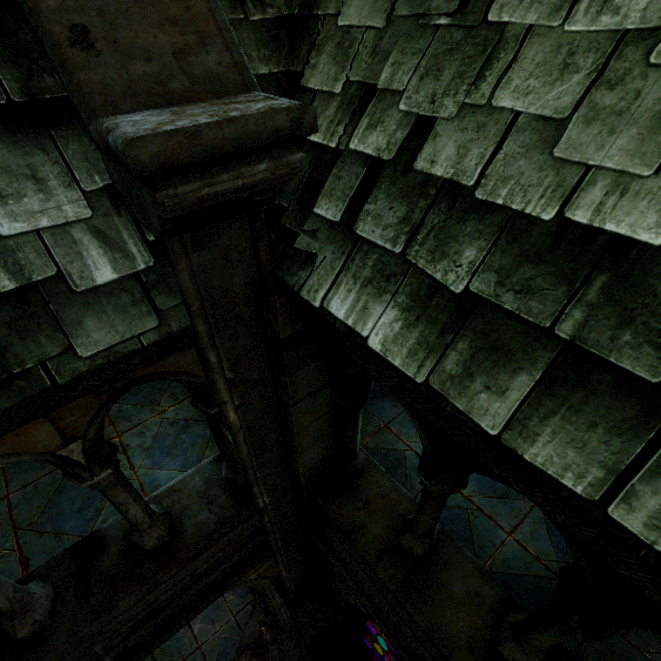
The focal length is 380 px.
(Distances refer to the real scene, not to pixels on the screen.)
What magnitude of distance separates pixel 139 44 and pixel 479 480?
5032mm

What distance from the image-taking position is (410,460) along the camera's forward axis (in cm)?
484

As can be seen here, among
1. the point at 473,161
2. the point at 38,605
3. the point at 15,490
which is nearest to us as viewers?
the point at 473,161

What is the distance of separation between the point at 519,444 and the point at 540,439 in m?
0.07

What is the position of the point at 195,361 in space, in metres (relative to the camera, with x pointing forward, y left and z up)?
(2.56, 0.93, -0.21)

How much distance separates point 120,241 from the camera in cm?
188

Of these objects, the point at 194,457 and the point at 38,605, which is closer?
the point at 38,605

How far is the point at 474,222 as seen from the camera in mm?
1564

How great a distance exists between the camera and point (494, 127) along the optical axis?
1585 millimetres

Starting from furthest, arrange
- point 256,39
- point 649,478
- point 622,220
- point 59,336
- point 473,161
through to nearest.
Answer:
point 256,39
point 59,336
point 473,161
point 622,220
point 649,478

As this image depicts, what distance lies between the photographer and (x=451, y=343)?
153 centimetres

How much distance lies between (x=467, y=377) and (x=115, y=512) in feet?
15.7

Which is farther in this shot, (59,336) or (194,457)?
(194,457)

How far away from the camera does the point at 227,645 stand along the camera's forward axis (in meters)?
7.46

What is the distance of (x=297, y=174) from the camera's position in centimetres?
228

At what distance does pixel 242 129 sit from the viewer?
130 centimetres

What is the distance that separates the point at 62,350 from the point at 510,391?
6.31ft

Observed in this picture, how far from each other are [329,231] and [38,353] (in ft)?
4.92

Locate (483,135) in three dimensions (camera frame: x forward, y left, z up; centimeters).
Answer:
(161, -63, 81)

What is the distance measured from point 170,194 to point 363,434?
14.4 feet

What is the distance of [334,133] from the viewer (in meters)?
2.17

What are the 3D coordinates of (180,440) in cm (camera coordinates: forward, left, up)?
(520, 212, -156)

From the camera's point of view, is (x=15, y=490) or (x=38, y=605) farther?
(x=15, y=490)
